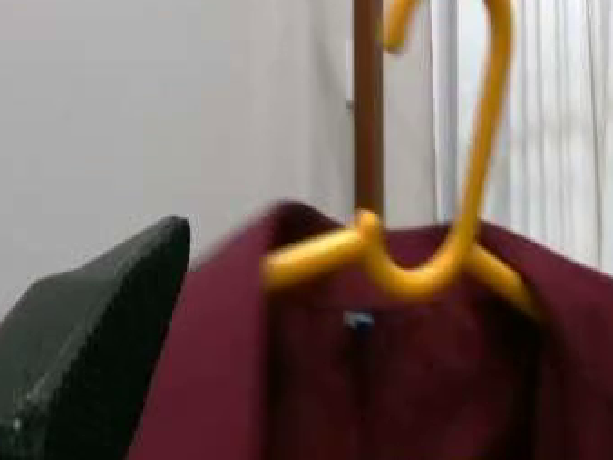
Tell me the distance from the viewpoint to the spot at (305, 134). Answer in centimetres.
The spot at (305, 134) sits about 95.6 centimetres away.

What distance separates the spot at (142, 78) from the camera? Answer in centimetres.
The depth is 74.5 centimetres.

Would the spot at (42, 171) be more than 100 centimetres from the camera in this shot? Answer yes or no.
no

Identify the one closer to the camera: the spot at (350, 189) or the spot at (436, 22).
The spot at (350, 189) is closer.

